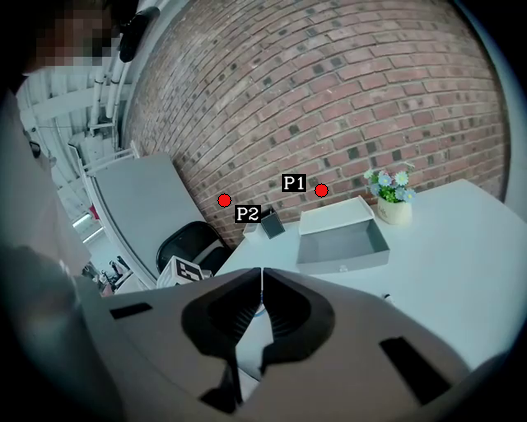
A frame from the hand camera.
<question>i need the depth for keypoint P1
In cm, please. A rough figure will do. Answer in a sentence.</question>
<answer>The distance between the lens and keypoint P1 is 52 cm.</answer>
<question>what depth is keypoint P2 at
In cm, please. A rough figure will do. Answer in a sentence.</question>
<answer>Seen from the camera, keypoint P2 lies at a depth of 79 cm.</answer>
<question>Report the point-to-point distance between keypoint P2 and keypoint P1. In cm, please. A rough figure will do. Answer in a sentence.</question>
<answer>The actual distance between keypoint P2 and keypoint P1 is close to 58 cm.</answer>
